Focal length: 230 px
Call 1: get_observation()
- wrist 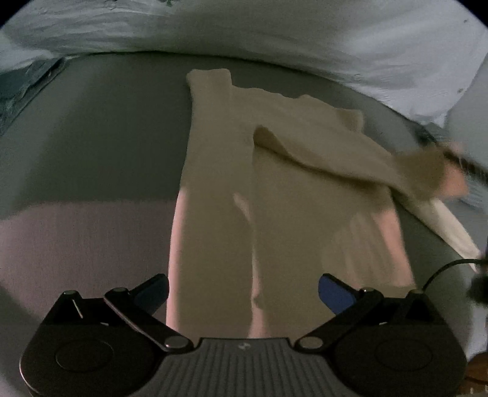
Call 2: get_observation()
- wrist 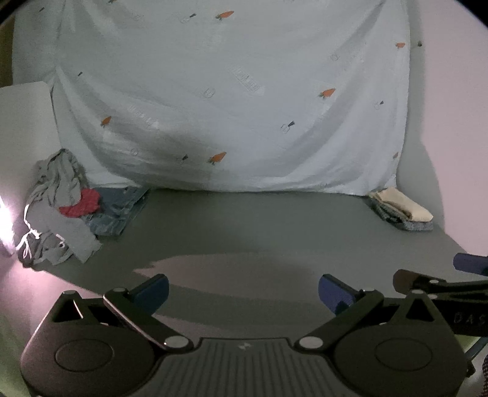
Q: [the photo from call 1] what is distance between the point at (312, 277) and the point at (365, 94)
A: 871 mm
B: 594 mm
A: B
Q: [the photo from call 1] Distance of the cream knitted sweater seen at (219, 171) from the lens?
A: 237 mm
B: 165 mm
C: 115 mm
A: A
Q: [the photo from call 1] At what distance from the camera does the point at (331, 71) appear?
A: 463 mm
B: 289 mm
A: A
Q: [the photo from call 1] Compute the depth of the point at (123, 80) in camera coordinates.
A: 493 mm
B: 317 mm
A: B
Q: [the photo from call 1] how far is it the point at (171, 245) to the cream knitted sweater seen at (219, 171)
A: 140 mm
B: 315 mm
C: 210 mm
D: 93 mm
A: D
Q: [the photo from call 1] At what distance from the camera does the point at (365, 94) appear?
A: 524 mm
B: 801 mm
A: A
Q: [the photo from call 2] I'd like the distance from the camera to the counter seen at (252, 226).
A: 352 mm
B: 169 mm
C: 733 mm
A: C
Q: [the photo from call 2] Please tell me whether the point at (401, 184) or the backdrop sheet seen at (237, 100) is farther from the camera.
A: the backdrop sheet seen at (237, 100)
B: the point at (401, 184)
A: B
